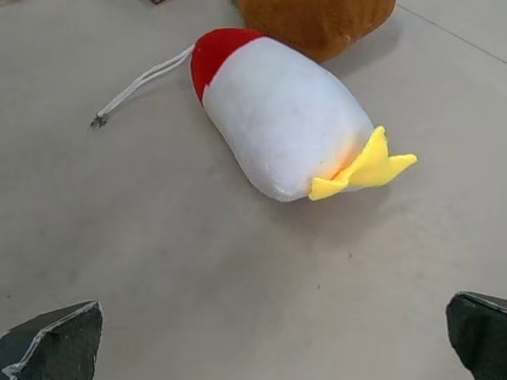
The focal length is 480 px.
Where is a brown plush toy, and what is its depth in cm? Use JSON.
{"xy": [317, 22], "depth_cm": 25.6}
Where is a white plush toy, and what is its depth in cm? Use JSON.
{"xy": [301, 138], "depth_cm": 19.7}
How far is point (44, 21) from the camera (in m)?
0.276
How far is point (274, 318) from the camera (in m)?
0.202
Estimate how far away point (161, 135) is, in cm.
24.4
